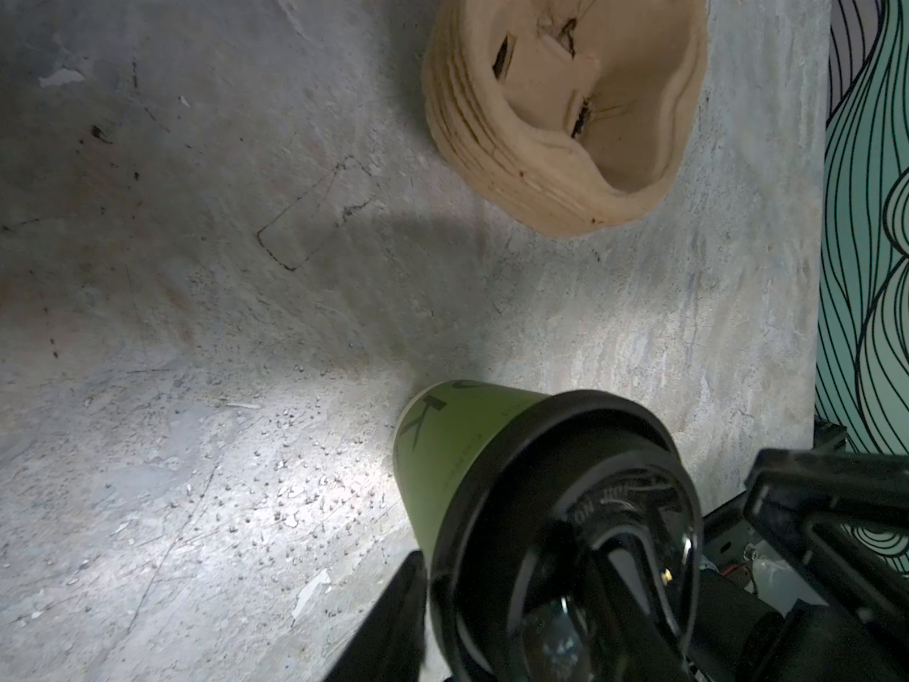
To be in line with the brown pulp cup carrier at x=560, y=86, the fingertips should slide 29 mm to the right.
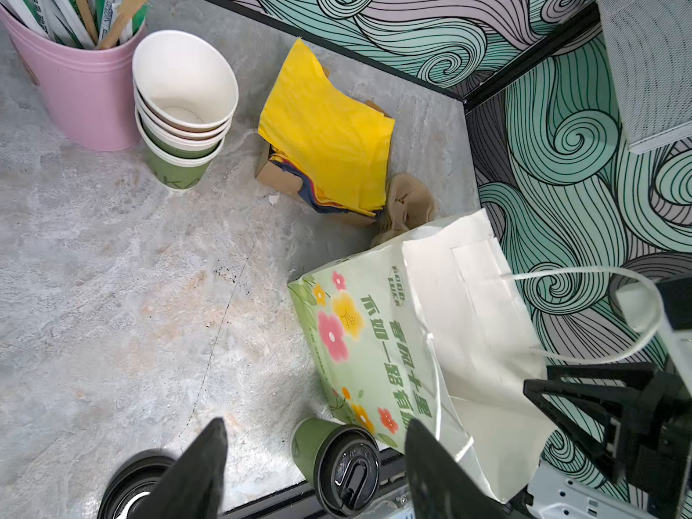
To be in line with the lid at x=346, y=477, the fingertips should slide 34 mm to the right.
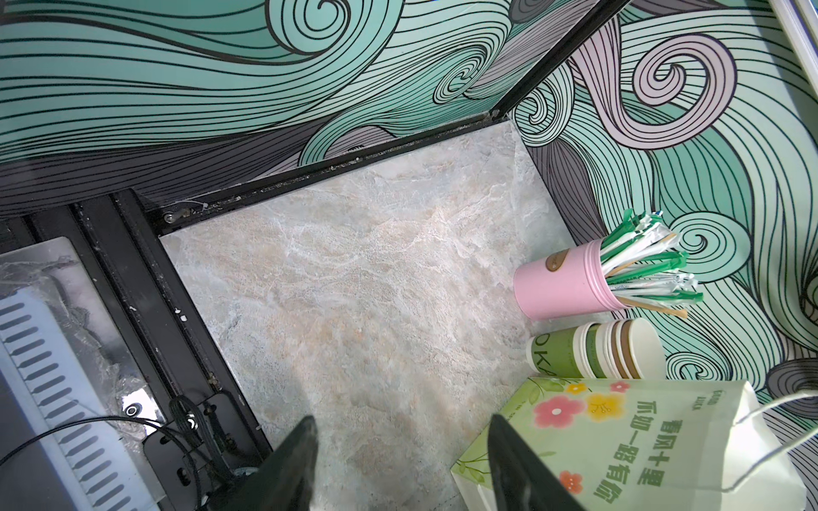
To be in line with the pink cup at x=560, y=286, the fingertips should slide 255 mm to the right.
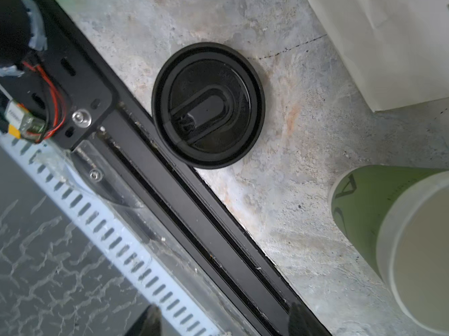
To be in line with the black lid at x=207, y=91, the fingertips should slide 12 mm to the left.
